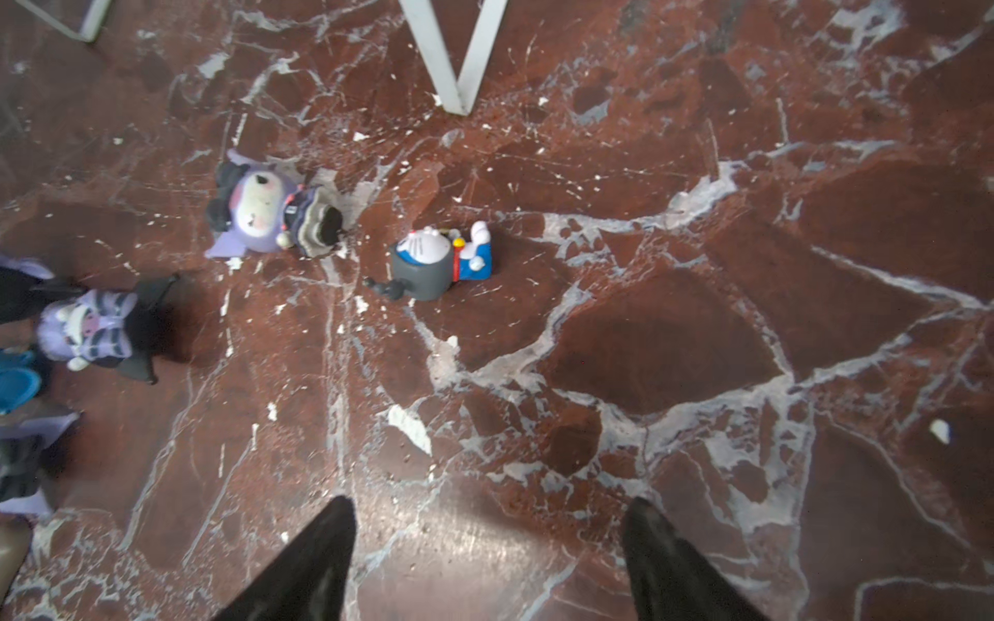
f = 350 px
the grey-headed blue figurine @ (435, 263) side relative to gripper (left/right) = left
wrist frame vert delta from the gripper's centerline to the grey-headed blue figurine @ (435, 263) = 40 mm up
camera range to the grey-headed blue figurine @ (435, 263) = 144 mm
